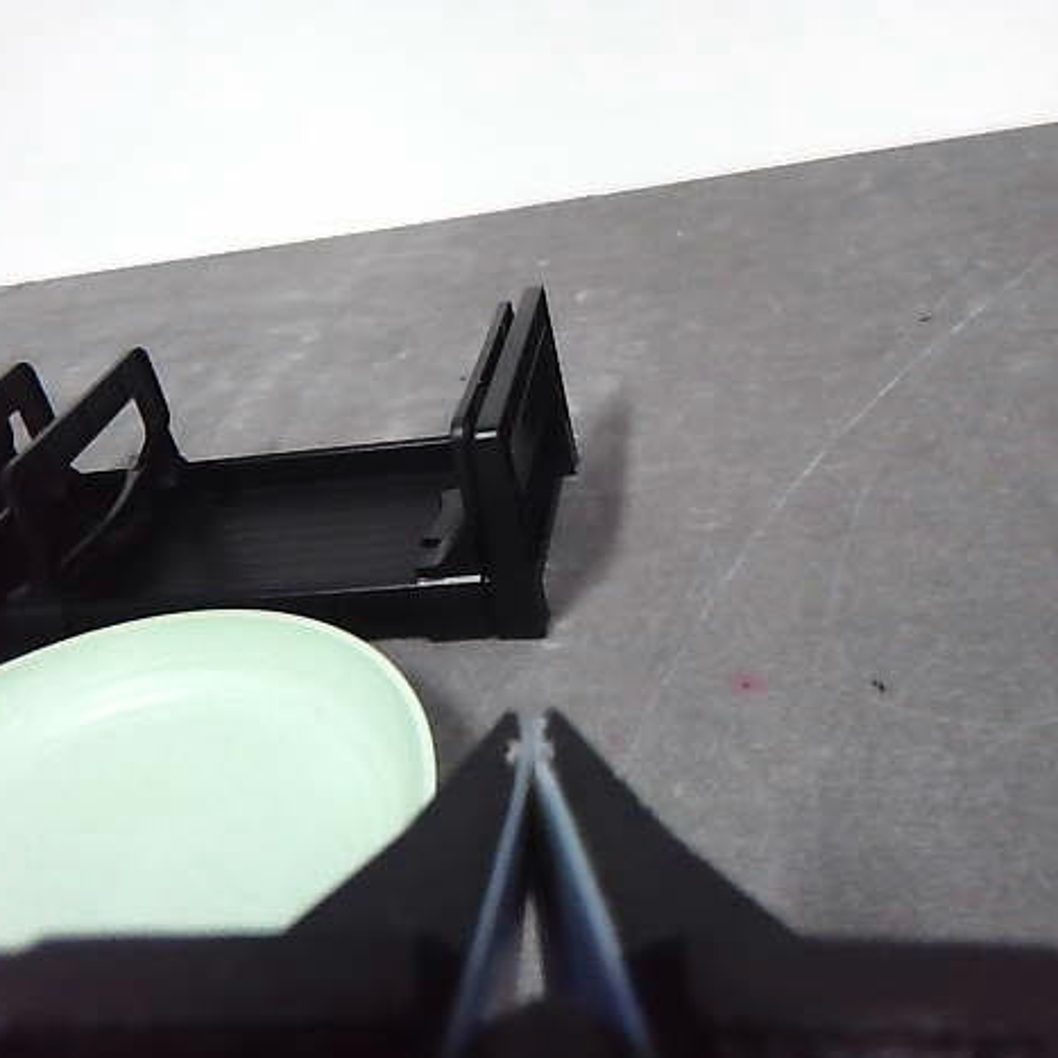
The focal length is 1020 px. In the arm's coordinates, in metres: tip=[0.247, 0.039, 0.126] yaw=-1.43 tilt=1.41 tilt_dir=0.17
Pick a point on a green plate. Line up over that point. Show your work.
Green plate: at (189, 771)
Going straight down, the gripper lands: below the image
Error right in the image ≈ -0.126 m
Error up in the image ≈ 0.137 m
Image right, in the arm's axes = (cos(yaw), sin(yaw)) = (cos(-1.43), sin(-1.43)) = (0.140, -0.990)
Image up, in the arm's axes = (-sin(yaw), cos(yaw)) = (0.990, 0.140)
Move = error right * image right + error up * image up = -0.126 * (0.140, -0.990) + 0.137 * (0.990, 0.140) = (0.118, 0.144) m
Target = tip + move = (0.247, 0.039) + (0.118, 0.144) = (0.365, 0.183) m
Length of the move = sqrt(0.118^2 + 0.144^2) = 0.186 m
Lined up already (within 0.02 m)? 0.186 >= 0.02, so no
